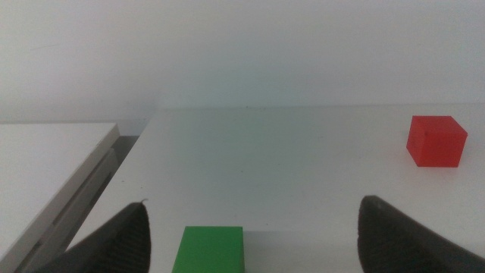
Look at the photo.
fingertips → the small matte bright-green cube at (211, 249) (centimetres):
17.0
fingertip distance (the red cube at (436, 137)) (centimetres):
39.4
